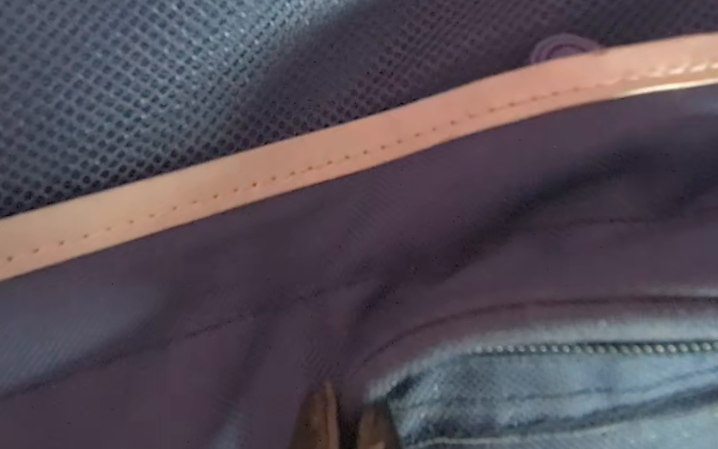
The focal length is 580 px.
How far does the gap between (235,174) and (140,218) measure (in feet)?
0.055

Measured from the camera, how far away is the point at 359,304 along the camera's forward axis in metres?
0.110

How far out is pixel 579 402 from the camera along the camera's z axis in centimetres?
11.3

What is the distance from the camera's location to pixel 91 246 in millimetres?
96

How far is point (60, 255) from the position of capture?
9.5cm

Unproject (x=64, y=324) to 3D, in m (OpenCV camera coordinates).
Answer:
(-0.049, 0.015, 0.100)

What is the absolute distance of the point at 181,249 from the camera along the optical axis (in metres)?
0.103

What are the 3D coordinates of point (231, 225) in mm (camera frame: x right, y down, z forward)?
(-23, -1, 104)

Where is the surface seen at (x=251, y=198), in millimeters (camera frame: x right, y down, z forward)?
(-19, -5, 103)

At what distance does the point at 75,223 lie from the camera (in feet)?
0.308

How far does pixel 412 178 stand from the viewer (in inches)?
4.13

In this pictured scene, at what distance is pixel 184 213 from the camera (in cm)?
10.0

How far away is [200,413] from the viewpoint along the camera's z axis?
107 mm
